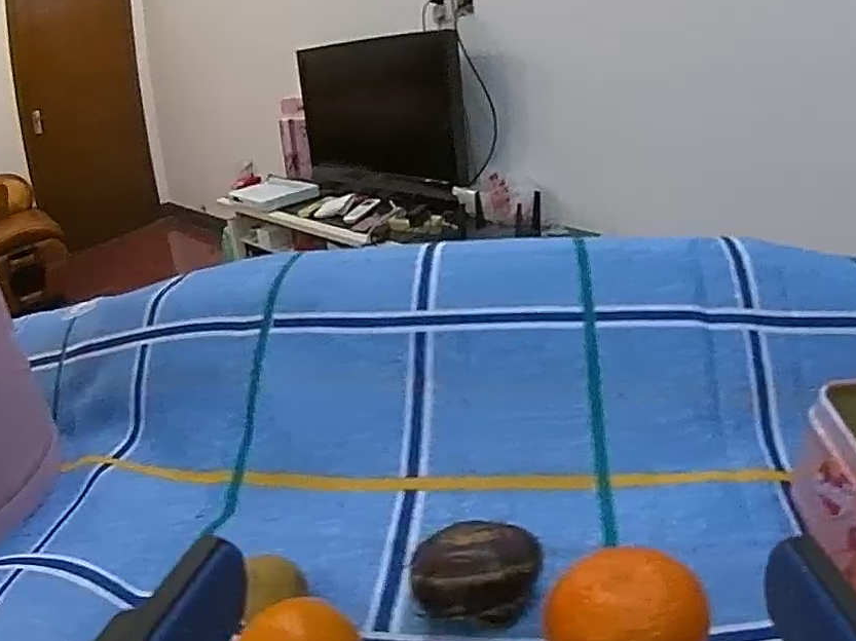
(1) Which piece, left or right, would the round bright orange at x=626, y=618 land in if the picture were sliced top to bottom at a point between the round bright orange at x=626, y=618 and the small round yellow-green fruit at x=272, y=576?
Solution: right
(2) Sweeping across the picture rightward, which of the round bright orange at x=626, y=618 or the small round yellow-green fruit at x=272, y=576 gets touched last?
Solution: the round bright orange
